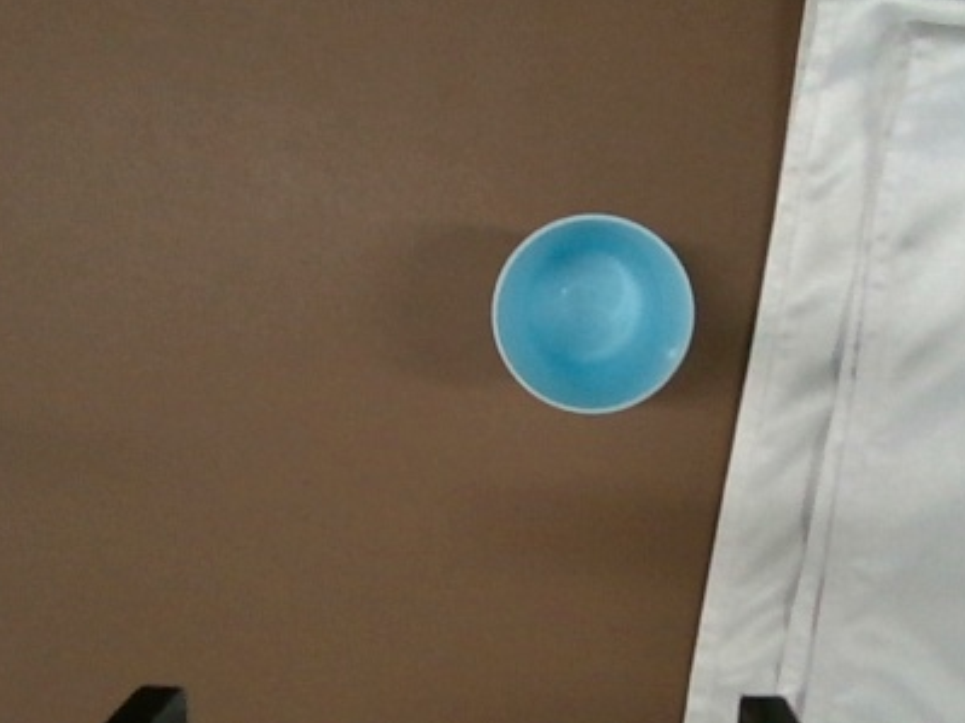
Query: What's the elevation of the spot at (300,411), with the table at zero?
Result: 0.0 centimetres
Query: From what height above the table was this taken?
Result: 44.2 centimetres
